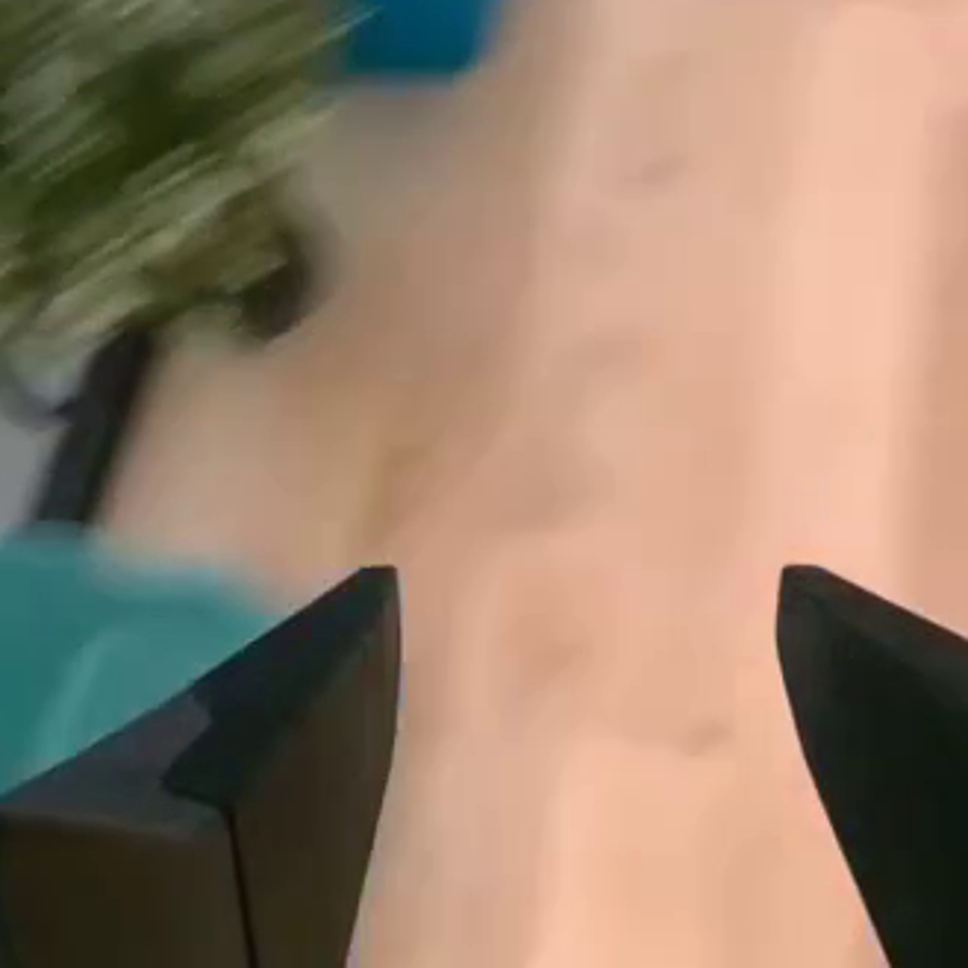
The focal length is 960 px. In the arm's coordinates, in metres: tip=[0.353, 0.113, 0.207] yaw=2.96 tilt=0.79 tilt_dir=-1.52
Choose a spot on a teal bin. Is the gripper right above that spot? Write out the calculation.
Teal bin: at (45, 639)
Where the gripper would land: (700, 776)
Gap right in the picture ≈ -0.228 m
Gap up in the picture ≈ 0.049 m
Picture right, in the arm's axes = (cos(yaw), sin(yaw)) = (cos(2.96), sin(2.96)) = (-0.984, 0.181)
Picture up, in the arm's axes = (-sin(yaw), cos(yaw)) = (-0.181, -0.984)
Move = gap right × picture right + gap up × picture up = -0.228 × (-0.984, 0.181) + 0.049 × (-0.181, -0.984) = (0.215, -0.089) m
Goal = tip + move = (0.353, 0.113) + (0.215, -0.089) = (0.568, 0.024) m
Length of the move = √(0.215² + (-0.089)²) = 0.233 m
Lined up (within 0.02 m)? 0.233 ≥ 0.02, so no
